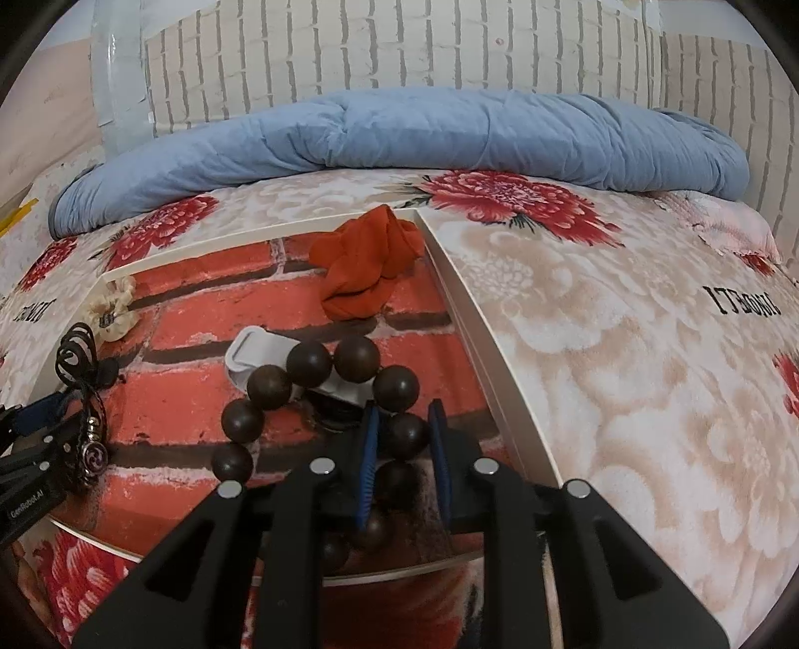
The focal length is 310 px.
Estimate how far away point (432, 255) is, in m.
0.21
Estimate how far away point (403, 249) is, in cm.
17.5
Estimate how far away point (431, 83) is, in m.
0.68
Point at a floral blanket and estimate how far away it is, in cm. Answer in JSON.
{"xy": [623, 349], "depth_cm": 15.8}
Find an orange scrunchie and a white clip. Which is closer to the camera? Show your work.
Orange scrunchie: at (364, 260), depth ≈ 16.3 cm
White clip: at (260, 354), depth ≈ 13.2 cm
Depths: 13.2 < 16.3
Closer: white clip
